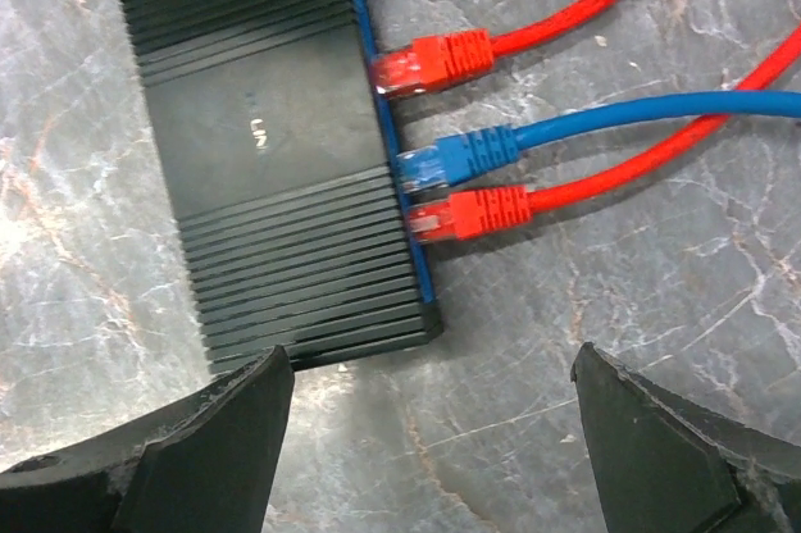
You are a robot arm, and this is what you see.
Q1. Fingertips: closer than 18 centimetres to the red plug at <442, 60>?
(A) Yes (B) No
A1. A

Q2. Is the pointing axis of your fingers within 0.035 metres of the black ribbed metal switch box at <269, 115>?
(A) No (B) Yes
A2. A

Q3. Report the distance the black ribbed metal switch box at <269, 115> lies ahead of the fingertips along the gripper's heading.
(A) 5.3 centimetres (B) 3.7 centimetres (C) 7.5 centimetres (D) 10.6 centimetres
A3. A

